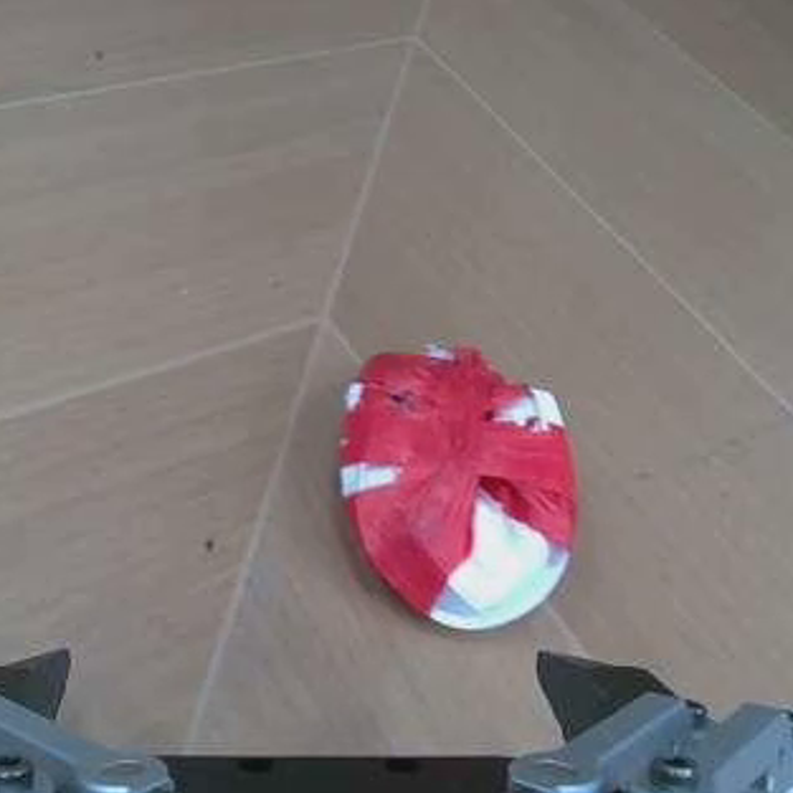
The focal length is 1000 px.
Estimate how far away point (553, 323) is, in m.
0.364
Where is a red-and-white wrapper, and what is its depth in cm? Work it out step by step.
Pixel: (457, 454)
Edges: (348, 503), (574, 471)
Size in pixels = √((574 − 348)² + (503 − 471)²) = 228 px
Actual size ≈ 6.2 cm
Distance from the camera = focal length × actual size / size in pixels = 1000 × 6.2 / 228 = 27.2 cm
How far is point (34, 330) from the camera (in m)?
0.315
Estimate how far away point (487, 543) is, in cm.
26.6
